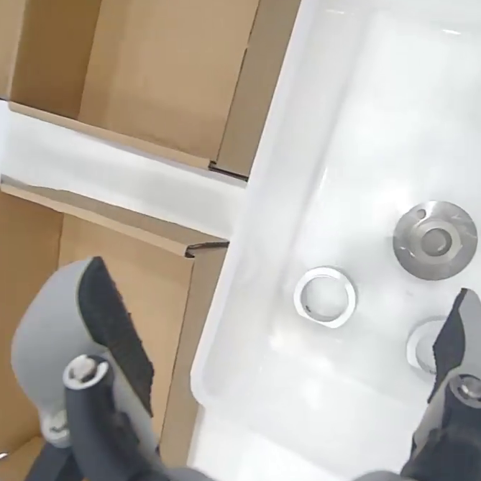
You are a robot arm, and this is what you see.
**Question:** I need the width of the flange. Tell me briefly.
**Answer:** 5.6 cm wide.

